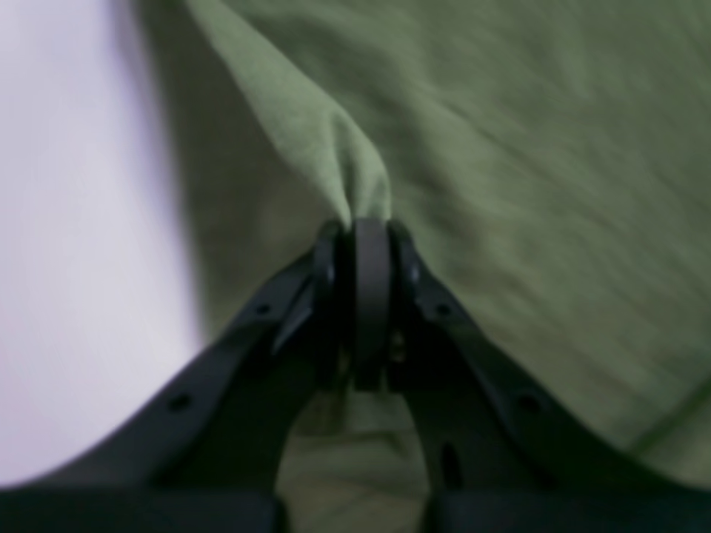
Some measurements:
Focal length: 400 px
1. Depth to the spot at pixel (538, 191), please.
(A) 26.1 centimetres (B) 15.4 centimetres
(B) 15.4 centimetres
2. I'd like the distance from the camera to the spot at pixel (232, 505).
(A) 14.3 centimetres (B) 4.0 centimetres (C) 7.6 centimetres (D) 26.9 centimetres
(B) 4.0 centimetres
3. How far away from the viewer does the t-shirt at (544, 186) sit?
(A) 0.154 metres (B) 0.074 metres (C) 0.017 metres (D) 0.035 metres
(A) 0.154 metres
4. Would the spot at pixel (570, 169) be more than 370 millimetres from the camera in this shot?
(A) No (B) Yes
(A) No
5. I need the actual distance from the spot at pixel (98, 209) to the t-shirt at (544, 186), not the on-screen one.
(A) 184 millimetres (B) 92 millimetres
(A) 184 millimetres
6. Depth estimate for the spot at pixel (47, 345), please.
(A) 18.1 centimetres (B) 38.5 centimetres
(A) 18.1 centimetres
